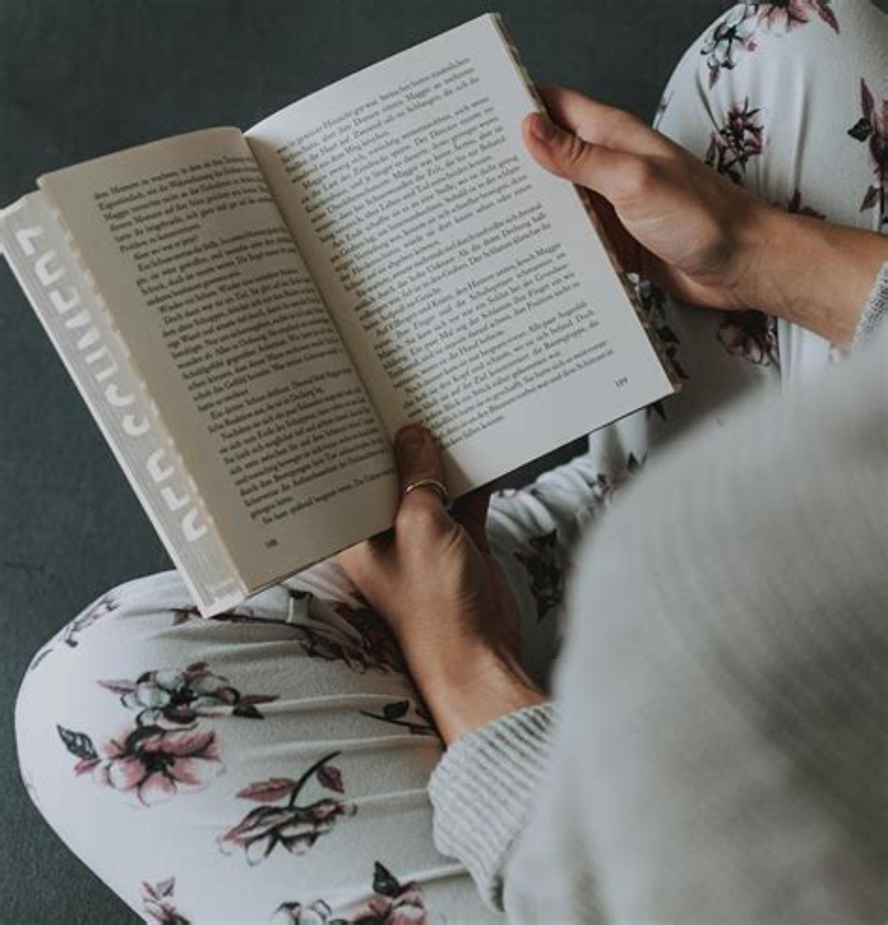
(1) What width must the gripper clear to close on the book page @ (458, 257)? Round it. Spell it out.
Solution: Twelve centimetres.
(2) Give me a length estimate for the book page @ (458, 257). Round it. Spell it out.
Solution: Nineteen centimetres.
(3) What's the camera's distance to the book page @ (458, 257)? Round it. Spell it out.
Solution: Eighty-two centimetres.
